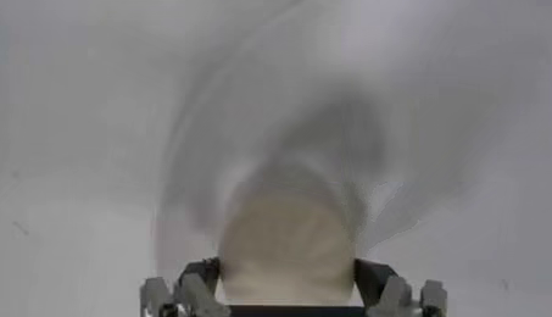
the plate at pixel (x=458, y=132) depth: 24.0cm
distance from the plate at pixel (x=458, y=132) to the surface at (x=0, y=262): 29.8cm
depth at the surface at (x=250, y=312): 15.8cm
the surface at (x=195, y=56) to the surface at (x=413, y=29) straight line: 12.9cm
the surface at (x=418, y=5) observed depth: 23.1cm
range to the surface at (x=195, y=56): 25.0cm
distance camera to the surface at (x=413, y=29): 23.4cm
